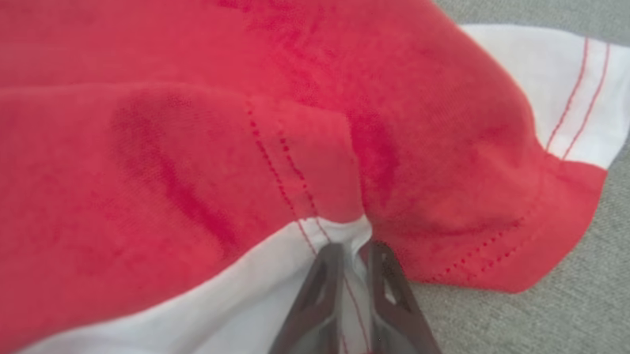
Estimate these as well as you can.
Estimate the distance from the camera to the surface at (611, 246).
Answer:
The depth at the surface at (611, 246) is 0.100 metres.
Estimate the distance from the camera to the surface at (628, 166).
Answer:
The depth at the surface at (628, 166) is 0.112 metres.
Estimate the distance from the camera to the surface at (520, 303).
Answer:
The depth at the surface at (520, 303) is 0.094 metres.
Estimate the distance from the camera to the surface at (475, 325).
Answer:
The depth at the surface at (475, 325) is 0.093 metres.
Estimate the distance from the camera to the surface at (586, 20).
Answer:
The depth at the surface at (586, 20) is 0.151 metres.
